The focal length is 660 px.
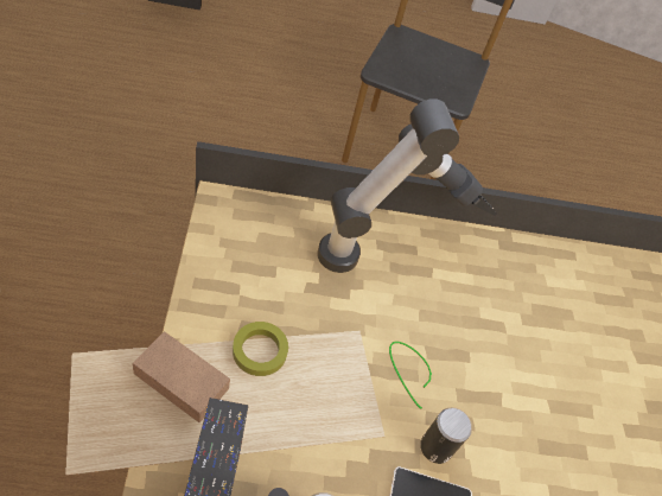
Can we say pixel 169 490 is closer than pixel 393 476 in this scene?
Yes

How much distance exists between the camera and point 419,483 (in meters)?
1.253

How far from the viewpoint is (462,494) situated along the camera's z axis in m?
1.255

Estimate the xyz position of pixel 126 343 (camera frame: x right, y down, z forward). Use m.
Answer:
(-0.666, 0.311, 2.158)

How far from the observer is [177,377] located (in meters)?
1.252

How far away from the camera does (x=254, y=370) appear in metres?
1.316

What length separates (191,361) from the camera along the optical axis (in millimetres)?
1277

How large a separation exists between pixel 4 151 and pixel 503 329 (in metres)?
2.035

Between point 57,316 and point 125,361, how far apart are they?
1000mm

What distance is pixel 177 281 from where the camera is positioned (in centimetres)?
143.6

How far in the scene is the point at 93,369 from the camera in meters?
1.282

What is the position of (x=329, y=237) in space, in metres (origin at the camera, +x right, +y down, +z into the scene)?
(-0.004, -0.023, 1.536)

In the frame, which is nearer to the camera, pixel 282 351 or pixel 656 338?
pixel 282 351

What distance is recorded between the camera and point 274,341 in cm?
138.5

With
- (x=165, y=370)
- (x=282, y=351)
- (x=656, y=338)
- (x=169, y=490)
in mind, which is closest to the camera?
(x=169, y=490)

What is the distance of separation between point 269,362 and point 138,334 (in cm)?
99.9

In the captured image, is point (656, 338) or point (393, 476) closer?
point (393, 476)

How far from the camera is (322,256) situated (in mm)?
1509

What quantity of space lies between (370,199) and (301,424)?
467 millimetres

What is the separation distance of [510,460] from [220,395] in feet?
1.925

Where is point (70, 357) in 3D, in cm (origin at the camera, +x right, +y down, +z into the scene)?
(-82.4, 34.7, 209.6)

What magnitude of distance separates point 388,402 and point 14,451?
1190 mm

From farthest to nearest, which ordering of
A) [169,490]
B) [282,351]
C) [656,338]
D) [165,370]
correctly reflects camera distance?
[656,338] > [282,351] > [165,370] > [169,490]
